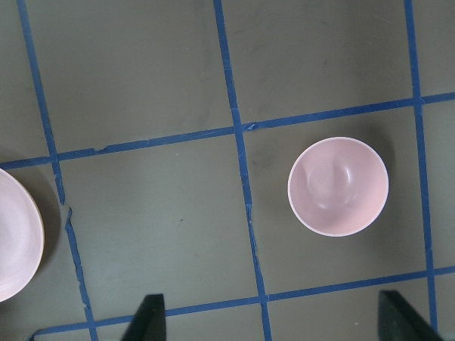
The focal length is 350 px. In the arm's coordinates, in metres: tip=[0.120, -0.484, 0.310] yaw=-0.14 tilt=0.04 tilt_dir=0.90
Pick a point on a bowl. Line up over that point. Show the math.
Bowl: at (338, 186)
Going straight down, the gripper lands at: (250, 200)
Gap right in the picture ≈ 0.118 m
Gap up in the picture ≈ 0.017 m
Picture right, in the arm's axes = (cos(yaw), sin(yaw)) = (cos(-0.14), sin(-0.14)) = (0.990, -0.140)
Picture up, in the arm's axes = (-sin(yaw), cos(yaw)) = (0.140, 0.990)
Move = gap right * picture right + gap up * picture up = 0.118 * (0.990, -0.140) + 0.017 * (0.140, 0.990) = (0.119, 0.000) m
Target = tip + move = (0.120, -0.484) + (0.119, 0.000) = (0.239, -0.484) m
Length of the move = sqrt(0.119^2 + 0.000^2) = 0.119 m
Lined up to begin with (within 0.02 m)? 0.119 >= 0.02, so no
